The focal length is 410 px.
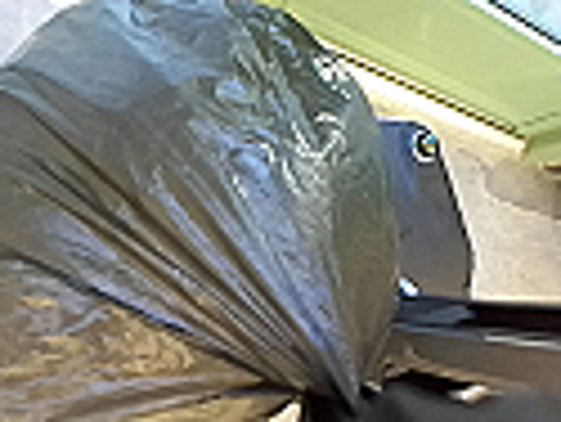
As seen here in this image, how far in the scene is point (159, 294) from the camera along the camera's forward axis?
0.126 metres

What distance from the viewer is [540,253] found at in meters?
1.331

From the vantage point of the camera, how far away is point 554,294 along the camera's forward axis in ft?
4.379

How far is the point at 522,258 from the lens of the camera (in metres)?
1.282

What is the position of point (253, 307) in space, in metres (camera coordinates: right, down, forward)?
(-0.008, 0.030, 0.126)

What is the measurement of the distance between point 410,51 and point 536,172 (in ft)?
2.167

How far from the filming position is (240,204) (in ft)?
0.436

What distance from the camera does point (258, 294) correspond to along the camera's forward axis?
12.6 cm

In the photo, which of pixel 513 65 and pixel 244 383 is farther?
pixel 513 65

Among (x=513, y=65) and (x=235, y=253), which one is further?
(x=513, y=65)

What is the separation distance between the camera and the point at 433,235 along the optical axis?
0.629m

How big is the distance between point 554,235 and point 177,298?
156.3 centimetres

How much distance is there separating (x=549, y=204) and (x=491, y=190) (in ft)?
0.990

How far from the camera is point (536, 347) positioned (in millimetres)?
217

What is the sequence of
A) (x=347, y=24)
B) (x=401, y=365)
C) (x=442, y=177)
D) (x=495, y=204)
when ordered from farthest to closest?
1. (x=495, y=204)
2. (x=347, y=24)
3. (x=442, y=177)
4. (x=401, y=365)

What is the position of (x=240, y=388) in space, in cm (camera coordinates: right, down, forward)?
(-1.3, 5.6, 12.7)

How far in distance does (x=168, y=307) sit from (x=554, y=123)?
150.9cm

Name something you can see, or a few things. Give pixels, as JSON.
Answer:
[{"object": "black trash bag", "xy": [177, 204]}]
